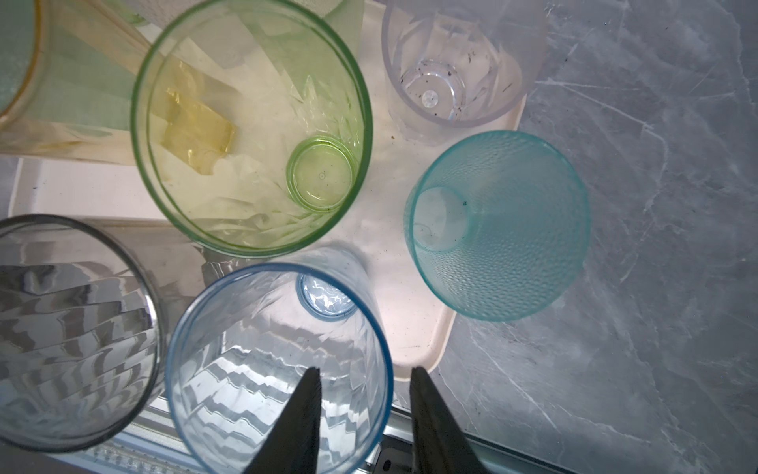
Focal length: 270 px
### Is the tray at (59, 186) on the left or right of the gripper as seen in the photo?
left

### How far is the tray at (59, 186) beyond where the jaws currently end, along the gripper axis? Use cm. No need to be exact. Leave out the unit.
16

